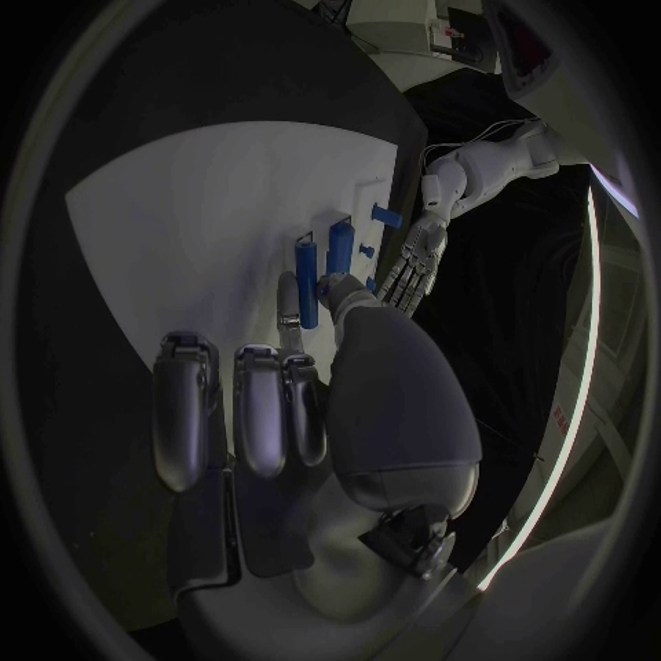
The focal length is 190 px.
The block at 307,276: less than 26 centimetres from camera? Return a boolean.

true

The point at 383,134: less than 50 centimetres from camera? Return a boolean.

true

The point at 203,316: less than 4.3 centimetres from camera? Return a boolean.

false

The point at 226,215: less than 20 centimetres from camera? Return a boolean.

true

The point at 364,251: less than 40 centimetres from camera? Return a boolean.

true

The point at 357,211: less than 44 centimetres from camera? Return a boolean.

true

Which would the camera see as farther away: the point at 321,324 or the point at 159,303?

the point at 321,324

distance from the point at 364,251 to the block at 307,276? A rough figure will do. Spell it out.

fifteen centimetres

